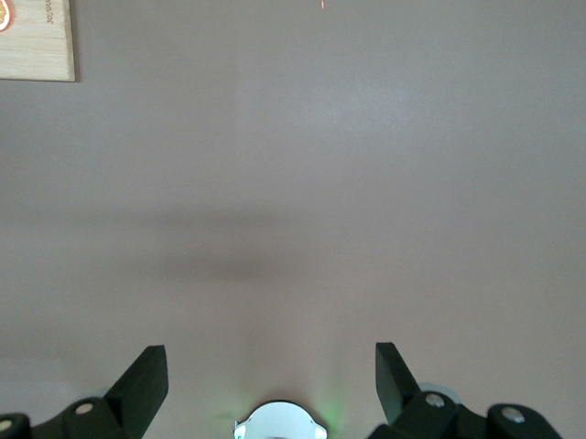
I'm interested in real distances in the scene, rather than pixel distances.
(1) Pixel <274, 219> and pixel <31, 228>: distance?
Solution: 45.6 centimetres.
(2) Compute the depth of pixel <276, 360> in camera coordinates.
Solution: 70.5 centimetres.
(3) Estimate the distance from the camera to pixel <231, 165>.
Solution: 62.7 centimetres.
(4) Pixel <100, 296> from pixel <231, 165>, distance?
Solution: 36.5 centimetres.
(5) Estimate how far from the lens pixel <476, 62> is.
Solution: 58.5 centimetres.
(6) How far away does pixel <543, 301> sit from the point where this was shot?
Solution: 66.9 centimetres.
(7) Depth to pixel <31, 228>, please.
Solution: 65.6 centimetres.
